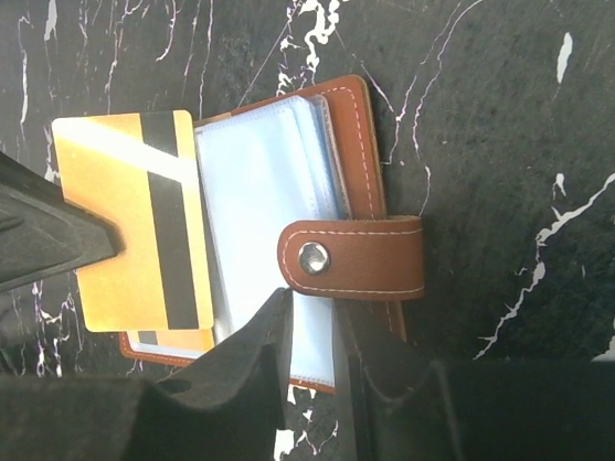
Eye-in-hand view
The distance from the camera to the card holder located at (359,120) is 13.5cm.
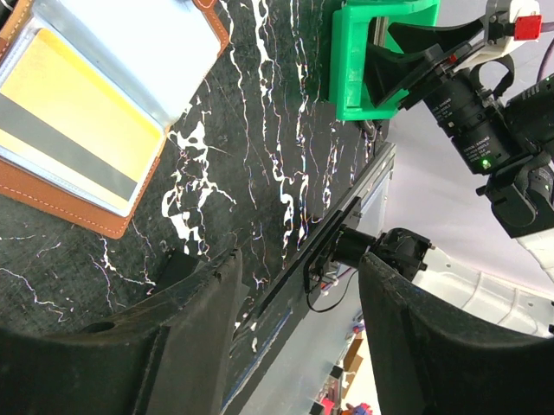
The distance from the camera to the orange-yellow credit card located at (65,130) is 18.7cm.
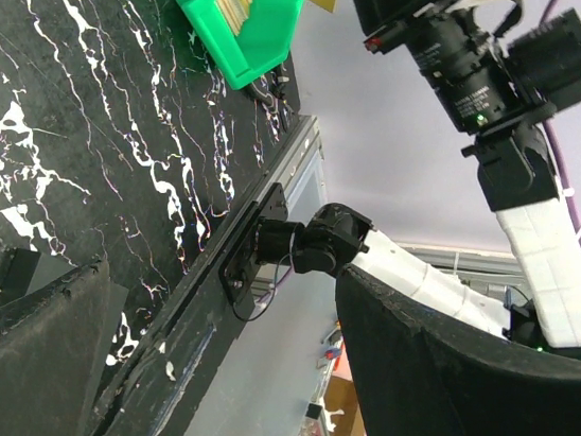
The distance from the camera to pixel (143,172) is 41.7cm.
